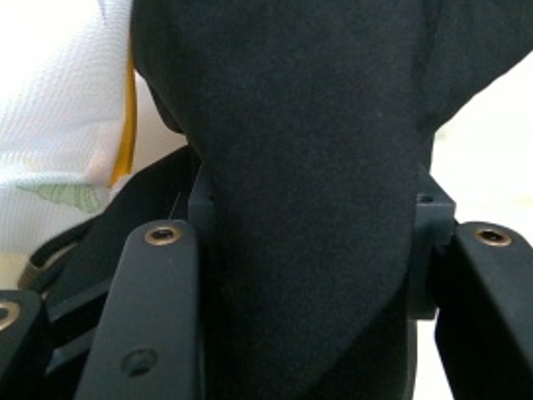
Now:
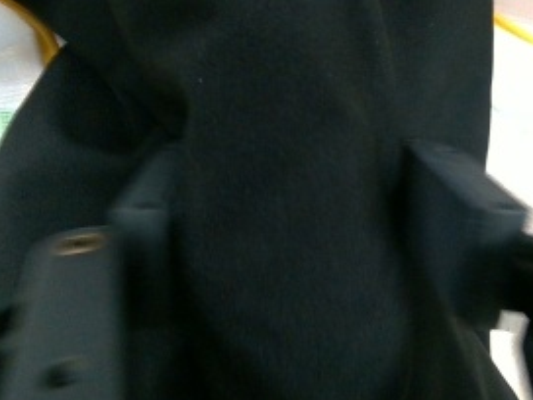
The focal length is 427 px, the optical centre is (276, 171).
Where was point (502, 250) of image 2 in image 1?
on the gripper
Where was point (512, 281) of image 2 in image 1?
on the gripper
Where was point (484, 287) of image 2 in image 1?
on the gripper
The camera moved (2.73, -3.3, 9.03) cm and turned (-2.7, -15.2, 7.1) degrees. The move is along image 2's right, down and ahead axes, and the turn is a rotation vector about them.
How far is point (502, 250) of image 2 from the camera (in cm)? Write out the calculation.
Same point in image 1: it moves with the camera, so can't triangulate
Estimated depth ~ 7.0 cm
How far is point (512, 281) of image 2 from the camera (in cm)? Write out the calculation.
Same point in image 1: it moves with the camera, so can't triangulate
Estimated depth ~ 7.2 cm
